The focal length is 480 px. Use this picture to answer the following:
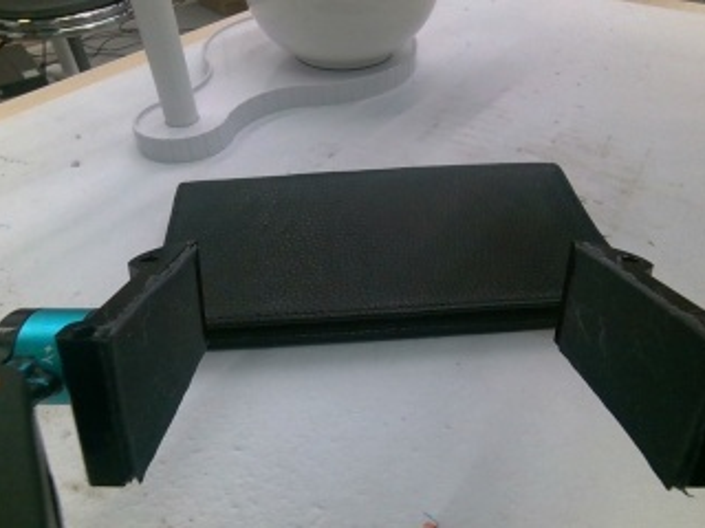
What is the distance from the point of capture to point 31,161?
27.9 centimetres

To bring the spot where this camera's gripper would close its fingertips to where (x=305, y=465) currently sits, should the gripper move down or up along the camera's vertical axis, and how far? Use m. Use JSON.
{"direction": "down", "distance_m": 0.057}

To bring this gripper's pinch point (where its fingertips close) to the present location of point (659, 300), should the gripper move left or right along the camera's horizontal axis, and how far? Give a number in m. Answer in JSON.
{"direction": "right", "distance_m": 0.044}

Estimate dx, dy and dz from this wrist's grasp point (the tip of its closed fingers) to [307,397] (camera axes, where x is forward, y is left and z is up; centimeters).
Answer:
(5.6, 2.3, -4.0)

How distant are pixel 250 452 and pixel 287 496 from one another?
0.063 feet

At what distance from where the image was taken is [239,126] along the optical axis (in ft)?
0.993

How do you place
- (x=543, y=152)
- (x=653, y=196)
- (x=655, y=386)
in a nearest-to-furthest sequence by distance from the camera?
1. (x=655, y=386)
2. (x=653, y=196)
3. (x=543, y=152)

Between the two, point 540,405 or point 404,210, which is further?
point 404,210

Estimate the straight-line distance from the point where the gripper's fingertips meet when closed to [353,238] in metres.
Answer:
0.093

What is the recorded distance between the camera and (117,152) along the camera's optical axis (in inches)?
11.28

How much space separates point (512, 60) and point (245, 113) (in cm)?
22.6

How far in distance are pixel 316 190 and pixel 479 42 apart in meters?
0.276

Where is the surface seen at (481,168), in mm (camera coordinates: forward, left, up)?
(243, -65, 48)

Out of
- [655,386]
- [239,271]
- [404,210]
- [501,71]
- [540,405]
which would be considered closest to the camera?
[655,386]

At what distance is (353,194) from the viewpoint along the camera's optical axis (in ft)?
0.743

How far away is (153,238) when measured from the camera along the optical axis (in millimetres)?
230

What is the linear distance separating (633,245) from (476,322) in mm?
102

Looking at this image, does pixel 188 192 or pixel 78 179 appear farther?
pixel 78 179

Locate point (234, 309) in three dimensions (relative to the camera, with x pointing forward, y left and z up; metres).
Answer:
(0.177, 0.044, -0.017)

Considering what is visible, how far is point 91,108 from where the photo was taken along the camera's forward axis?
0.328m

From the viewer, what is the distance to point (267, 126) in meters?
0.310

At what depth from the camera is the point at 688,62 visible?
1.276 ft

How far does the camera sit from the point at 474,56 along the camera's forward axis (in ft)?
1.297

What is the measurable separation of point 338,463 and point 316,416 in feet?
0.059

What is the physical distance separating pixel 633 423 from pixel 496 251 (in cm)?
12.1

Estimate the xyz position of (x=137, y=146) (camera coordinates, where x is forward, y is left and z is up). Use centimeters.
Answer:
(28.7, 13.1, 7.2)
